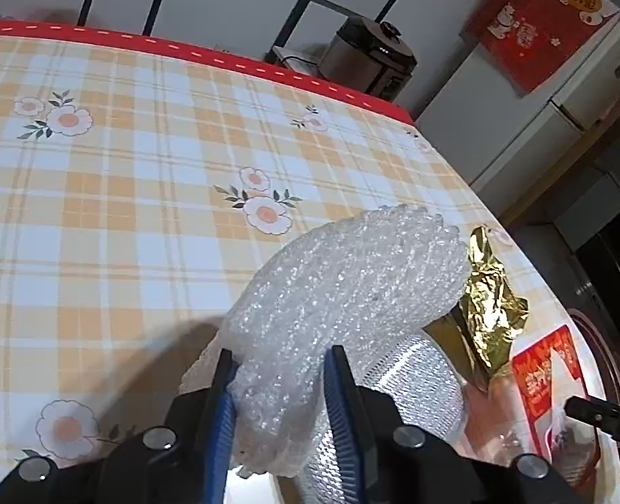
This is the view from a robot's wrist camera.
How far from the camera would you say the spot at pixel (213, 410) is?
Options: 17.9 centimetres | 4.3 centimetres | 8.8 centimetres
8.8 centimetres
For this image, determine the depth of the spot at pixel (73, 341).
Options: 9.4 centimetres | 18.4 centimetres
18.4 centimetres
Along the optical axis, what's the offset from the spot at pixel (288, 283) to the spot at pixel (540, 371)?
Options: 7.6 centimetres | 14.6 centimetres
14.6 centimetres
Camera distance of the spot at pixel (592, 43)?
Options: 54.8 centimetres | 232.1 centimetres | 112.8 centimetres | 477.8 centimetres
112.8 centimetres
